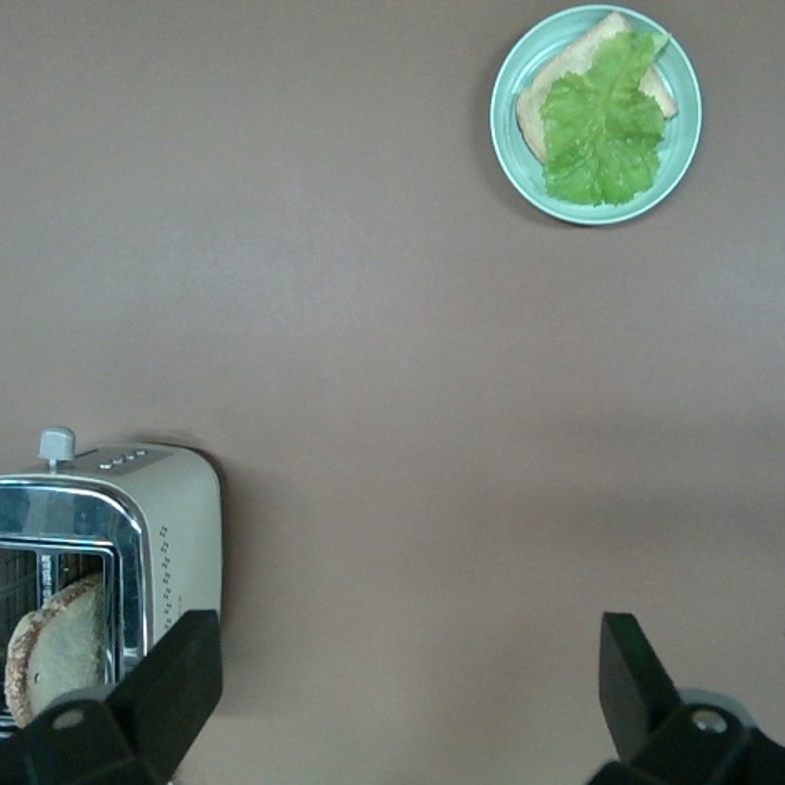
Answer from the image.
distance, fingertips to the toaster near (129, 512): 40.5 centimetres
